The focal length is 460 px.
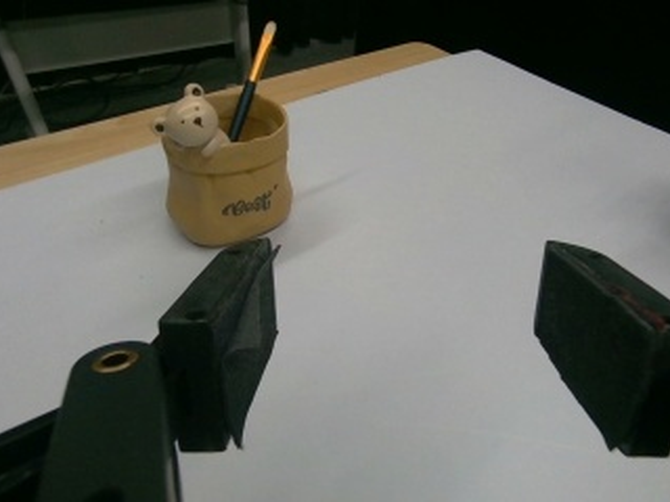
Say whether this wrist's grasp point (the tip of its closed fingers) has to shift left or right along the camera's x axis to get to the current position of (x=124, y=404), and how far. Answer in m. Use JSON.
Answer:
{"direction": "left", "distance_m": 0.044}

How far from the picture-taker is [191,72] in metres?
2.10

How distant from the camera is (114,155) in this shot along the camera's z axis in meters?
0.42

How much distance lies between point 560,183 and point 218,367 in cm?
40.9

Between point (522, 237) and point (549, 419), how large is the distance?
151 millimetres

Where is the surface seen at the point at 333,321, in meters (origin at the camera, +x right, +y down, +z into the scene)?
(0.000, 0.043, 0.278)

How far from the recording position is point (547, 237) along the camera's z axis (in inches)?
13.68

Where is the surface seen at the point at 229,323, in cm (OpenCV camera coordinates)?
(-1.7, 1.2, 7.6)

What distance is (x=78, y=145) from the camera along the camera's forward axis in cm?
43.3

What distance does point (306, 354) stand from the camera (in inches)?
10.25

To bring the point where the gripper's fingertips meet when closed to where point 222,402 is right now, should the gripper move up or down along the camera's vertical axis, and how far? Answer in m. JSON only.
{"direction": "down", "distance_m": 0.017}

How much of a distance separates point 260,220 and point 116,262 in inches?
3.78

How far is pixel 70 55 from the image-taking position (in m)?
1.52

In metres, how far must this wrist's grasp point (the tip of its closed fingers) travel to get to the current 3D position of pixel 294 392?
0.15

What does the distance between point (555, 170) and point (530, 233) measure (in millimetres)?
108

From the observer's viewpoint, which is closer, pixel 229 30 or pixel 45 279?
pixel 45 279

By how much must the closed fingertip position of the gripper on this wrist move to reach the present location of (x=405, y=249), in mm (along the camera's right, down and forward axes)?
(35, -8, 216)

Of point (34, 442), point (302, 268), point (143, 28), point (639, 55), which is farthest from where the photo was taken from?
point (143, 28)

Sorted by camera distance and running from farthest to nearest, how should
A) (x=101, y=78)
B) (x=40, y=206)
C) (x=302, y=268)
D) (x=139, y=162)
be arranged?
(x=101, y=78) → (x=139, y=162) → (x=40, y=206) → (x=302, y=268)

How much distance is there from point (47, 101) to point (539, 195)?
200.6 centimetres

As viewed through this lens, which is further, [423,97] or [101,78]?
[101,78]

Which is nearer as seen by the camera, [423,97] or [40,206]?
[40,206]

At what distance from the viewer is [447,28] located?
113.6 centimetres

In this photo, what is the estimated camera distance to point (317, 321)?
0.911ft

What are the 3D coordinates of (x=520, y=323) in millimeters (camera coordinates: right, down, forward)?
(119, 47, 285)

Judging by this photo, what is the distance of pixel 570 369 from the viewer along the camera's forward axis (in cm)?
8.6

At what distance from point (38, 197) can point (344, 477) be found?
0.30m
